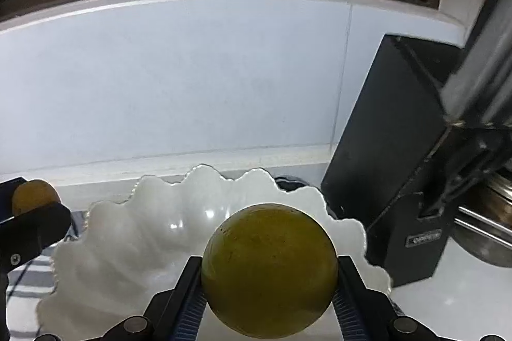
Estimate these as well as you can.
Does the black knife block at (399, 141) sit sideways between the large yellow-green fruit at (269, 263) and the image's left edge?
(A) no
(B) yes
A

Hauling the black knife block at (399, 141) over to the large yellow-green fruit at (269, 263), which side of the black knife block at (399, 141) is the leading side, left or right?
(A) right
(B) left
B

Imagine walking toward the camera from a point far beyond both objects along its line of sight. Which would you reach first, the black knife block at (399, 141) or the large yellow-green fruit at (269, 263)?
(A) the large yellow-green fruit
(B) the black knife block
B

